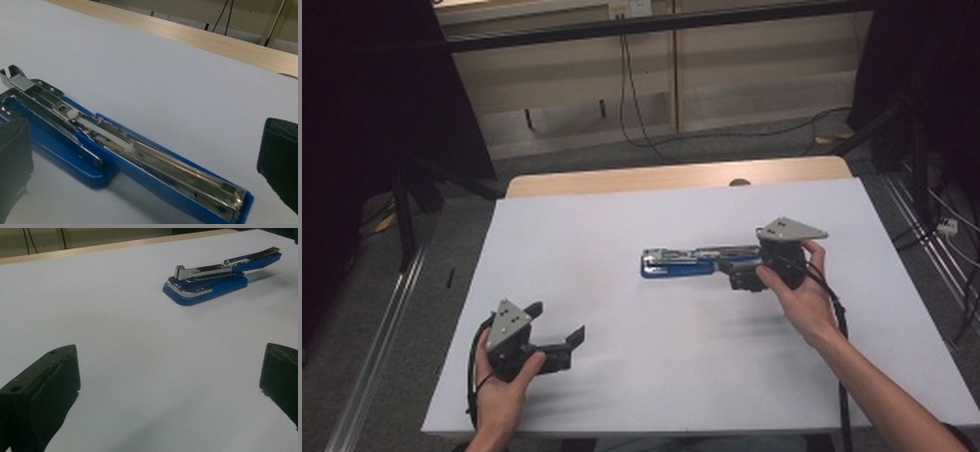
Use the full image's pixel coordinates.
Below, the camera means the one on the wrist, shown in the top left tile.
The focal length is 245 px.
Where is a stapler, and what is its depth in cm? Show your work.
Position in the image: (109, 150)
Endpoints: (99, 188), (130, 129)
Size in the image = sqrt((130 - 99)**2 + (188 - 129)**2) = 67 px
Physical size ~ 4.6 cm
Distance from the camera = focal length * physical size / size in the image = 245 * 4.6 / 67 = 16.8 cm
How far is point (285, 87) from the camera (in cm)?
25.2
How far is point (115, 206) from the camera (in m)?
0.162
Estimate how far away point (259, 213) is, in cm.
15.7
